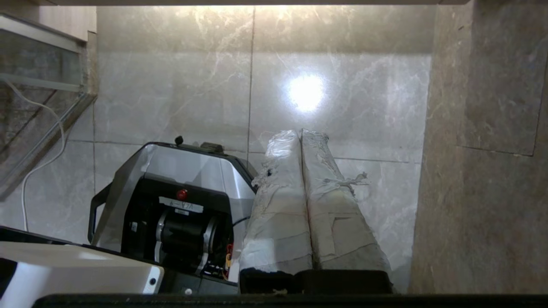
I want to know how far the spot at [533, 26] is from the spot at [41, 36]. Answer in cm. 121.7
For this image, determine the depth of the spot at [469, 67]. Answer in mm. 647
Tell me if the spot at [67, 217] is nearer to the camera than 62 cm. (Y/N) N
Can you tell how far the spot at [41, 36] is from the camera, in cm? 83.4
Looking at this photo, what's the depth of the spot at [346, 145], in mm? 921
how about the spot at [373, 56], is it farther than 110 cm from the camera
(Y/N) N
